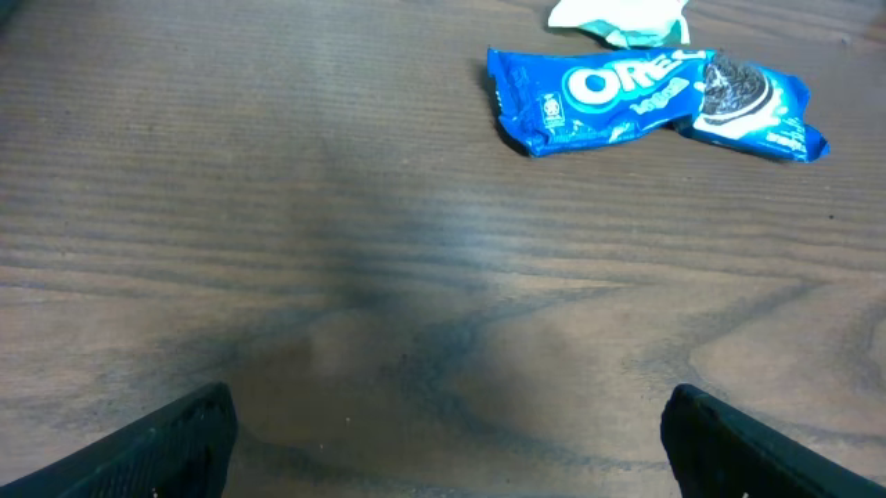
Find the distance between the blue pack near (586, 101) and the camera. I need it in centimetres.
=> 21.7 centimetres
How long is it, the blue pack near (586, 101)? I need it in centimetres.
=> 10.5 centimetres
